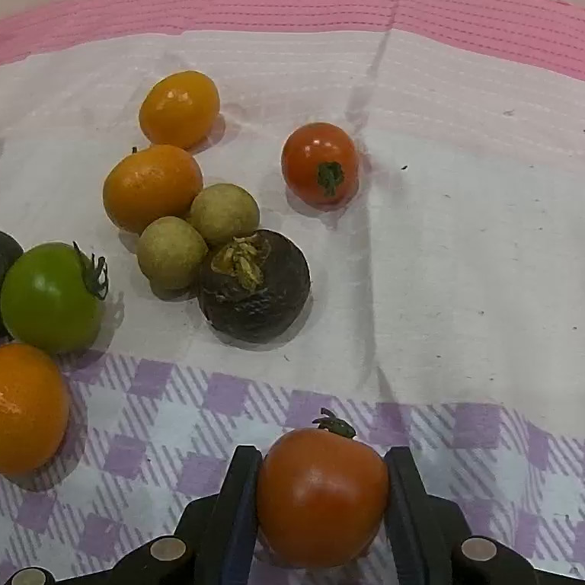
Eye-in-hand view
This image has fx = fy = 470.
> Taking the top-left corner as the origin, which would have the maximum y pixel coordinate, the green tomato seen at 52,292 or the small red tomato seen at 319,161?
The green tomato.
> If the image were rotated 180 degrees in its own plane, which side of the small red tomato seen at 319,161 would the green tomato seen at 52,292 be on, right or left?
Right.
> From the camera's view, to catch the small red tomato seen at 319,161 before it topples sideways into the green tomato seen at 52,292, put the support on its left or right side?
Left.
